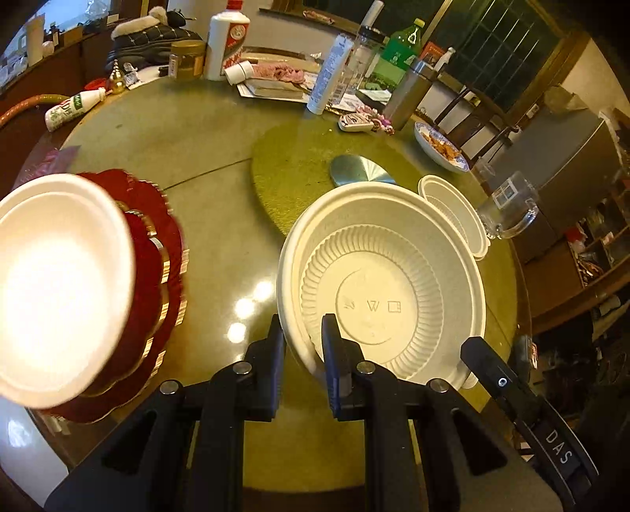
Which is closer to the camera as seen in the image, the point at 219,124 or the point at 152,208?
the point at 152,208

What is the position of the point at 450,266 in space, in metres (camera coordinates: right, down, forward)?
(0.111, 0.006, 0.159)

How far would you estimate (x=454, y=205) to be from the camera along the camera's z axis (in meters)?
0.345

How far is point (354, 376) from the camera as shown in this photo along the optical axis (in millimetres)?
76

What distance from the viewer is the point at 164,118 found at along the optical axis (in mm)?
306

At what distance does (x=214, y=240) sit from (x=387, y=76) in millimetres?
713

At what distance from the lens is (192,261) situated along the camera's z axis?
0.744ft

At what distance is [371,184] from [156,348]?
173 millimetres

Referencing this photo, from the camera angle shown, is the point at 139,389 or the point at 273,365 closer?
the point at 273,365

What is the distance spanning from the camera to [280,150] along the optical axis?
316 millimetres

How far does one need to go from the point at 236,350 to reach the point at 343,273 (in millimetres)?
120

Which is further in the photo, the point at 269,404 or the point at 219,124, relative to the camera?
the point at 219,124

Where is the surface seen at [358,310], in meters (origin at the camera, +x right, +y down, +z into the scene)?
(0.038, 0.036, 0.162)

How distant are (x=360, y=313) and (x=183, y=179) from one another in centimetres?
25.7

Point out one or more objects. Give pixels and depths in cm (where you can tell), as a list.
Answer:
- smooth white plate (59, 284)
- white ribbed disposable bowl (388, 292): 17.2 cm
- glossy green bench (189, 150): 29.1 cm

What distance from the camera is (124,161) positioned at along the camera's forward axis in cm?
24.9

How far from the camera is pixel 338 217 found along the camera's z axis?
0.154 metres

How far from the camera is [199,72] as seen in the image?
1.119 feet
